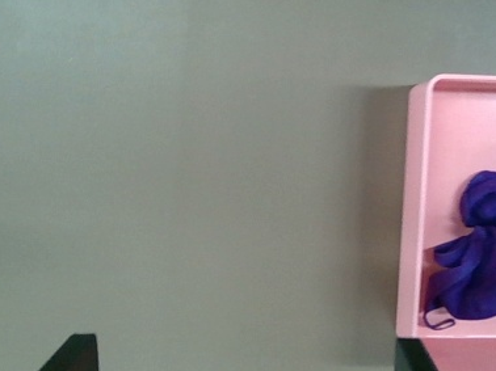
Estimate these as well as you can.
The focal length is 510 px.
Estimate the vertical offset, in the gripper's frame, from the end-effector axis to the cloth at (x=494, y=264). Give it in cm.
Go 9.0cm down.

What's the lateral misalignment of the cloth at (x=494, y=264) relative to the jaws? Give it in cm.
It's 23.7cm to the right.

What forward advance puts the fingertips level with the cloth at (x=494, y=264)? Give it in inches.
The cloth at (x=494, y=264) is 14.5in ahead.

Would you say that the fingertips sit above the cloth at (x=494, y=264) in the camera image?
No.

